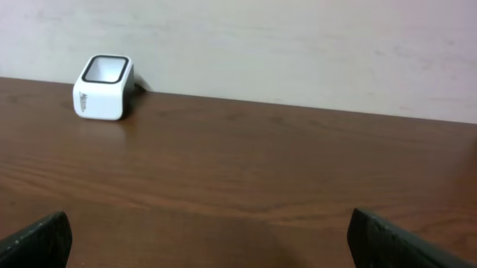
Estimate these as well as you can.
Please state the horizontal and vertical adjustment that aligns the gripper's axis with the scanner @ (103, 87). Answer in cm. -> left 17.5 cm / down 4.8 cm
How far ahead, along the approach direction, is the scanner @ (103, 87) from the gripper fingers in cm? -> 38.0 cm
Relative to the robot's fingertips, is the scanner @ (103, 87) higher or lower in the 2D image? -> higher
